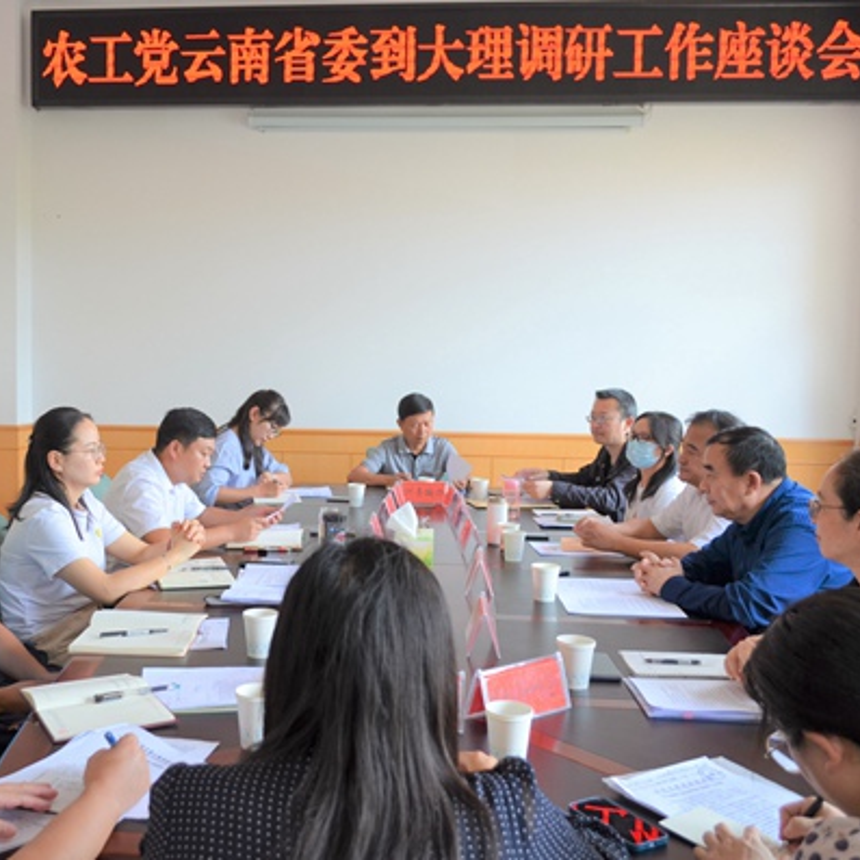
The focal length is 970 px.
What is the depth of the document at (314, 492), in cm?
450.2
